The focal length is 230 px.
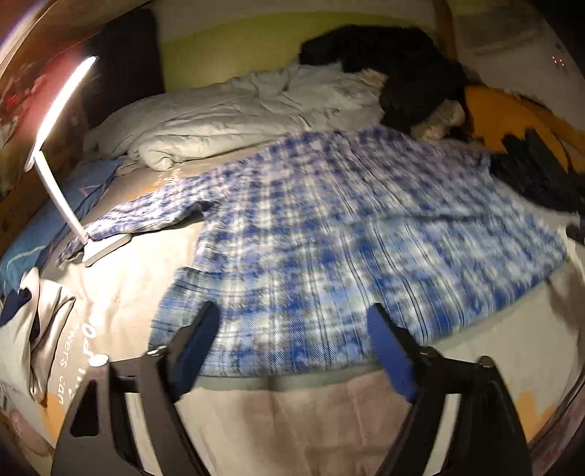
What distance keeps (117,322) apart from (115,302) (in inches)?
1.53

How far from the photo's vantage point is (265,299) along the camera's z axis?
9.01 inches

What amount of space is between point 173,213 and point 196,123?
452 mm

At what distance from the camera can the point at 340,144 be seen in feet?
1.75

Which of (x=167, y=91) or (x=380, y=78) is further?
(x=167, y=91)

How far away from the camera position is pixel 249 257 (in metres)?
0.28

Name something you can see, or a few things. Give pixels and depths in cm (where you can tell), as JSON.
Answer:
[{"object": "lit white desk lamp", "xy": [55, 190]}, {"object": "bed", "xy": [121, 293], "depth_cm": 25.4}]

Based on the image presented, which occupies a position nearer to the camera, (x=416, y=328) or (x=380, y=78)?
(x=416, y=328)

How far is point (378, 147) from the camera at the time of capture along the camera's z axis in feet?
1.69

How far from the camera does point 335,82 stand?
27.92 inches

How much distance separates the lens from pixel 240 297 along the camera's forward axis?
23.4 centimetres

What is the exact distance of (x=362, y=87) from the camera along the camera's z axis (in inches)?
26.98

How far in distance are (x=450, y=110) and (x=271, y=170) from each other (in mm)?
735

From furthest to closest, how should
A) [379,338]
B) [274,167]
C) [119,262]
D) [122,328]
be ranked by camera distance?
[274,167] > [119,262] > [122,328] > [379,338]

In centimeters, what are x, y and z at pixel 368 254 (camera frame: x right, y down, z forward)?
(9.0, 1.1, 25.6)

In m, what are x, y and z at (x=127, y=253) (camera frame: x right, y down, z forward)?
(-0.293, 0.016, 0.319)

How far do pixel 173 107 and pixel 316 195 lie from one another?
76.0 centimetres

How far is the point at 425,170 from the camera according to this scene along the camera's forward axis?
1.306 feet
